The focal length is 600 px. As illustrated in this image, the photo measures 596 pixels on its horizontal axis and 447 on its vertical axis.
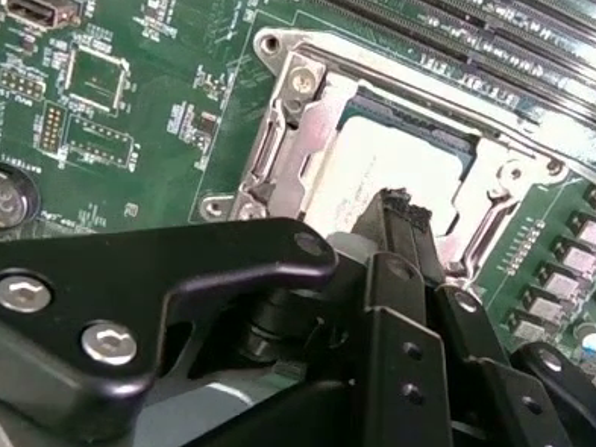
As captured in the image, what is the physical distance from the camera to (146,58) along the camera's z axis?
0.183 m

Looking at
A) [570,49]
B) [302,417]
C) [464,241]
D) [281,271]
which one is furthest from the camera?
[464,241]

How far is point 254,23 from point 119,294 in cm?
11.5

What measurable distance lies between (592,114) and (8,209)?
0.185 metres

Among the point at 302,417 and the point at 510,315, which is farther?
the point at 510,315

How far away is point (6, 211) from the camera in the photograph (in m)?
0.203

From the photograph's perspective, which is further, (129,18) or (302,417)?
(129,18)

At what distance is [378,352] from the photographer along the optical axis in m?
0.090

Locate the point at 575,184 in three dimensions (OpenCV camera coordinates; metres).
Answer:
(0.088, -0.013, 0.185)

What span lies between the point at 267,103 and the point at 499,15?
7.1cm

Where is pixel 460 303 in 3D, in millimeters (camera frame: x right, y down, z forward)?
(34, 17, 124)

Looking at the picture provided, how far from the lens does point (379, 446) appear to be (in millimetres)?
71

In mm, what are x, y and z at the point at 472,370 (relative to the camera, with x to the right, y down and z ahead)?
(30, 26, 101)

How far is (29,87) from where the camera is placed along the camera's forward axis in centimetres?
19.1

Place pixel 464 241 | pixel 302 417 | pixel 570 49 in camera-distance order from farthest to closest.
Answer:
pixel 464 241
pixel 570 49
pixel 302 417

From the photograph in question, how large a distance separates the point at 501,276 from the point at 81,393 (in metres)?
0.163

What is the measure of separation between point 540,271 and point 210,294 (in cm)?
14.1

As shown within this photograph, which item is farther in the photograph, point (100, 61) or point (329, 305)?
point (100, 61)

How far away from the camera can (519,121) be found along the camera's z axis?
177 mm

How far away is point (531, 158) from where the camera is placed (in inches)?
7.15

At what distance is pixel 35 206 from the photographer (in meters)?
0.206

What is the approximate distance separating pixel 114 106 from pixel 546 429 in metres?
0.155

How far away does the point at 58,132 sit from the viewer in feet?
0.644
